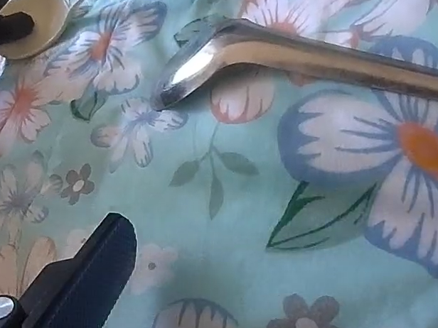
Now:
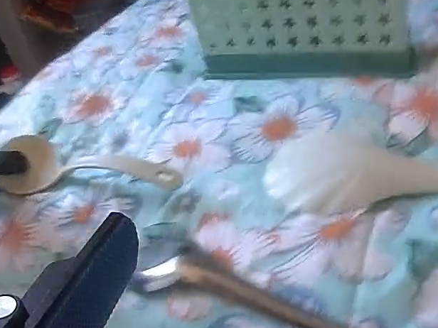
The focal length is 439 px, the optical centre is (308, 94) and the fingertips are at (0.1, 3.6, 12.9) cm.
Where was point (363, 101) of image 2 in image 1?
out of view
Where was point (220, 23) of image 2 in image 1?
out of view
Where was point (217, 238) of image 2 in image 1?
[269, 10]
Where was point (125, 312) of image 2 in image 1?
[158, 138]
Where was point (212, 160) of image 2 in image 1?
out of view
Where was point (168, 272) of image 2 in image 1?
[207, 63]
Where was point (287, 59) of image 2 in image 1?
out of view
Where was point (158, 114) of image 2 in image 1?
out of view
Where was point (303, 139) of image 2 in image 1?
out of view
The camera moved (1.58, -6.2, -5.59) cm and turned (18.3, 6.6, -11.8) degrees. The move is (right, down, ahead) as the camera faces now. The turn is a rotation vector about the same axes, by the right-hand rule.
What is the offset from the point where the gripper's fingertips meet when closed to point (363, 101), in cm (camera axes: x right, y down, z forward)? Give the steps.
Match in image 1: out of view, so can't triangulate
Depth: about 30.3 cm
Right of the camera = (x - centre x) * depth / focal length = (363 - 308) * 30.3 / 439 = 3.8 cm
Down from the camera = (y - centre y) * depth / focal length = (101 - 94) * 30.3 / 439 = 0.5 cm
Offset = (right, down, depth) - fingertips = (3.8, 0.5, 30.3) - (0.1, 3.6, 12.9) = (3.7, -3.1, 17.4) cm
Is that point where the fingertips would close? no
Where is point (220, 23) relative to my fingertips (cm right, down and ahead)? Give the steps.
Match in image 1: out of view, so can't triangulate
Depth: about 35.6 cm
Right of the camera: about -7.3 cm
Down from the camera: about -5.9 cm
Offset = (right, down, depth) - fingertips = (-7.3, -5.9, 35.6) - (0.1, 3.6, 12.9) = (-7.4, -9.5, 22.7) cm
Is that point where the fingertips would close? no
